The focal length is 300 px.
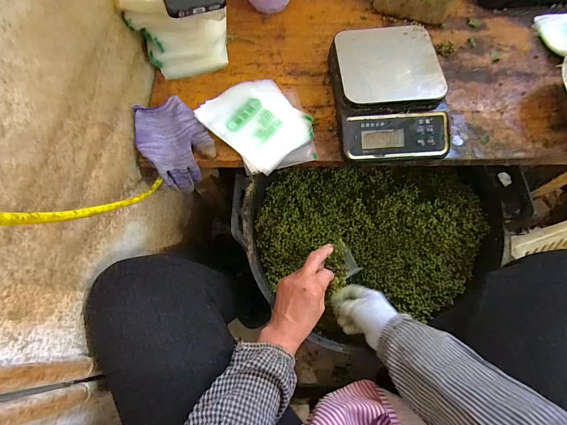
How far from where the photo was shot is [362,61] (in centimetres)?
44.0

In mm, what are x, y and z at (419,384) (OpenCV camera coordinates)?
(157, 198, 344)

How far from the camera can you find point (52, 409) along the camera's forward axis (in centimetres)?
26.4

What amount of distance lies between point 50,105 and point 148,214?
21.1cm

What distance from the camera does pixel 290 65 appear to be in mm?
513

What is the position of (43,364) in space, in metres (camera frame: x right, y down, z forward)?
(-0.210, 0.133, 0.262)

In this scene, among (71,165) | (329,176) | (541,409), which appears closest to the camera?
(541,409)

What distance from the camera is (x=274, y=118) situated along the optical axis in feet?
1.483

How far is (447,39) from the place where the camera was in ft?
1.716

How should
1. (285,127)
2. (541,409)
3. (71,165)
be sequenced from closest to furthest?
(541,409) → (71,165) → (285,127)

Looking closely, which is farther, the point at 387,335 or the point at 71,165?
the point at 387,335

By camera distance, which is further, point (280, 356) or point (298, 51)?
point (298, 51)

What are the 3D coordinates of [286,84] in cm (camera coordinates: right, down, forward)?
(0.6, -21.1, 49.5)

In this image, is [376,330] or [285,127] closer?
[376,330]

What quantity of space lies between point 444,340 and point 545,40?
0.538 metres

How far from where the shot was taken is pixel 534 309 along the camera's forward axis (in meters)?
0.362

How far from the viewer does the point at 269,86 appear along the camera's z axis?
48.2cm

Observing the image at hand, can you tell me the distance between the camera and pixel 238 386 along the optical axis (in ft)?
1.040

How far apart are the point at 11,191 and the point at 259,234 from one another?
36.8cm

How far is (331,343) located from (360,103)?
352 millimetres

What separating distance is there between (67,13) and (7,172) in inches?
7.45

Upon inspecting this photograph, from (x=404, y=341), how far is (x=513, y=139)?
337mm

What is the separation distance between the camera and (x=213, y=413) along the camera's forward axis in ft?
0.961
